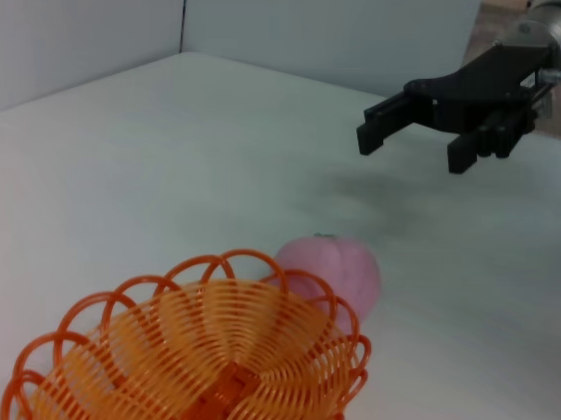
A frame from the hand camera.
Find the orange woven basket and give the pixel. (195, 375)
Would you say the point at (525, 210) lies more than 140 cm from where the camera is? Reply YES or NO. NO
Who is nearer to the camera, the point at (113, 94) or the point at (525, 211)? point at (525, 211)
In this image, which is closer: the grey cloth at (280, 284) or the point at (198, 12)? No grey cloth visible
